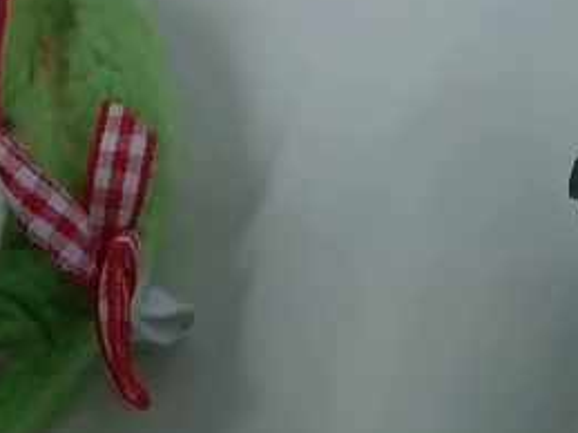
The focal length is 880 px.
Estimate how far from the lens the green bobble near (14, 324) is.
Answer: 9.7 centimetres or so.
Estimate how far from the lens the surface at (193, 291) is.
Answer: 10.9 centimetres or so.
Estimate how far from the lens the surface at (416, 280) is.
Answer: 10.8 centimetres or so.
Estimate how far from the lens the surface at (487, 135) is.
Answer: 11.4 centimetres or so.
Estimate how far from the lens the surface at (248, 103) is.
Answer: 11.8 centimetres or so.
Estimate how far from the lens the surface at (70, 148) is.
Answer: 9.6 centimetres or so.
